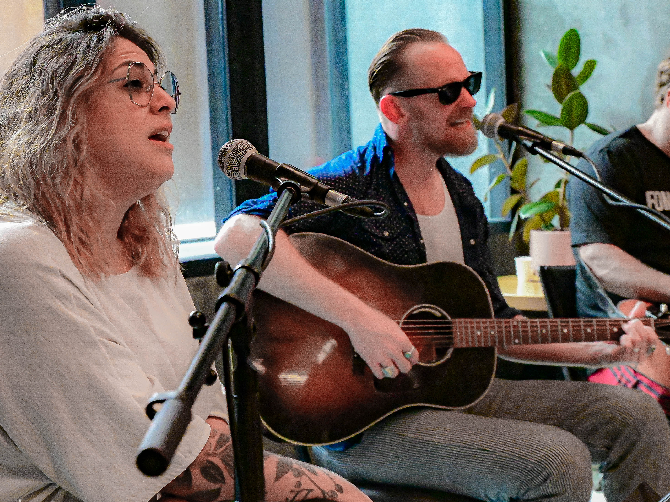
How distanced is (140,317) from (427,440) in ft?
2.36

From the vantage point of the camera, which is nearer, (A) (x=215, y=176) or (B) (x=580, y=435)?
(B) (x=580, y=435)

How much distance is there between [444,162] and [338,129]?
1.29 metres

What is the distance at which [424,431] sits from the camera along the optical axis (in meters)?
1.66

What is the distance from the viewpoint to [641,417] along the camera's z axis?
1.80 metres

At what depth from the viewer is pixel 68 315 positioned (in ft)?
3.58

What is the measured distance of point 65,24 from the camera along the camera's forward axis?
1.39m

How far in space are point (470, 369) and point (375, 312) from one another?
12.3 inches

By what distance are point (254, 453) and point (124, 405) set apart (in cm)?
31

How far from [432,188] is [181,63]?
1.19m

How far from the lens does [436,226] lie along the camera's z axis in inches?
81.9

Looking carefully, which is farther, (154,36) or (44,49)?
(154,36)

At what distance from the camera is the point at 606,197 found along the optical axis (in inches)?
68.4

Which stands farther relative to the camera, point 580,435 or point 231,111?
point 231,111

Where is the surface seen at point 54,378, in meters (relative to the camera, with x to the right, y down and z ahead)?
(-0.41, 0.18, 1.06)

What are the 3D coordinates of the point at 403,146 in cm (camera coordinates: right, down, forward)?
(20, -31, 211)

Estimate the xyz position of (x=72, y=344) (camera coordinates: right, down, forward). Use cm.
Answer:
(-39, 14, 108)

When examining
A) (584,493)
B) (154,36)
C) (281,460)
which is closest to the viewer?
(281,460)

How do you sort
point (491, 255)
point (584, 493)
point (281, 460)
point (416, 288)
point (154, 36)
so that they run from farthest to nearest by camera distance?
1. point (491, 255)
2. point (154, 36)
3. point (416, 288)
4. point (584, 493)
5. point (281, 460)

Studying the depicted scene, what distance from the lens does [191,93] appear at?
9.14 ft

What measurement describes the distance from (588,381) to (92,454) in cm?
146

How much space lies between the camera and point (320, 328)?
1782mm

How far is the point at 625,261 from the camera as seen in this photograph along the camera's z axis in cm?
248
